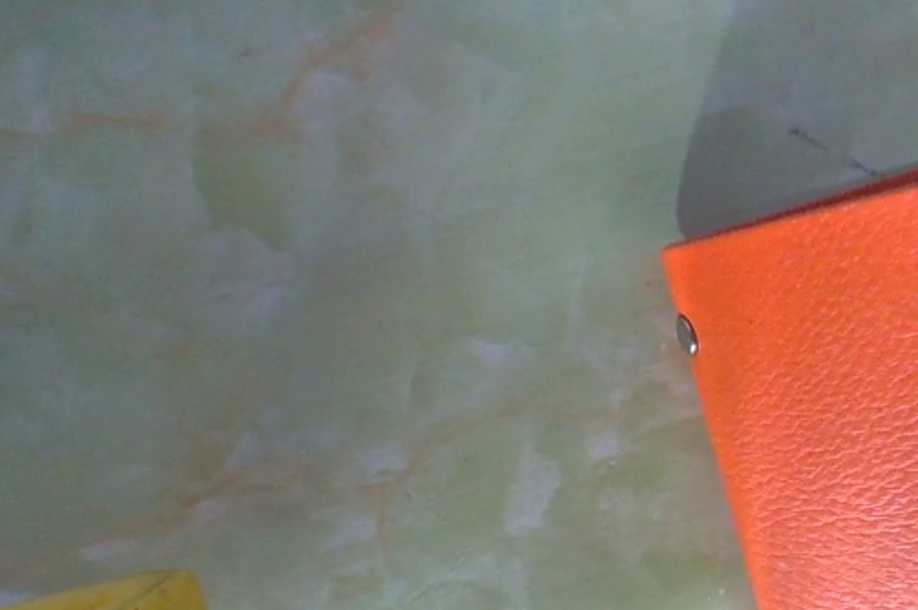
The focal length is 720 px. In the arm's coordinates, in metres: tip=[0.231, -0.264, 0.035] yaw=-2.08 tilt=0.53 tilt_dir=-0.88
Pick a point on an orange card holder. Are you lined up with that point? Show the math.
Orange card holder: pixel (915, 351)
Spot straight below the gripper: (532, 519)
Offset right in the picture ≈ 0.040 m
Offset up in the picture ≈ 0.029 m
Picture right, in the arm's axes = (cos(yaw), sin(yaw)) = (cos(-2.08), sin(-2.08)) = (-0.487, -0.873)
Picture up, in the arm's axes = (-sin(yaw), cos(yaw)) = (0.873, -0.487)
Move = offset right × picture right + offset up × picture up = 0.040 × (-0.487, -0.873) + 0.029 × (0.873, -0.487) = (0.006, -0.049) m
New position = tip + move = (0.231, -0.264) + (0.006, -0.049) = (0.237, -0.313) m
Distance to move = √(0.006² + (-0.049)²) = 0.049 m
Lined up (within 0.02 m)? 0.049 ≥ 0.02, so no
